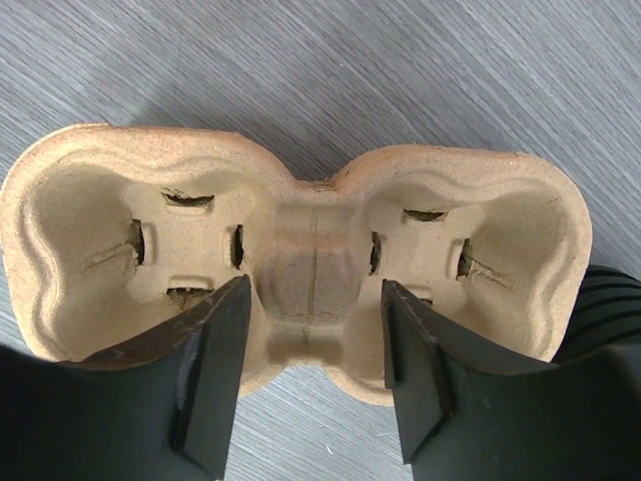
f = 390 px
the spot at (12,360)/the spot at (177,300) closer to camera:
spot at (12,360)
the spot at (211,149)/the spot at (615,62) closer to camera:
spot at (211,149)
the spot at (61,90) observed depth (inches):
7.2
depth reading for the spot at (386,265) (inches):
7.4
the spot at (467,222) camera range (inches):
7.3
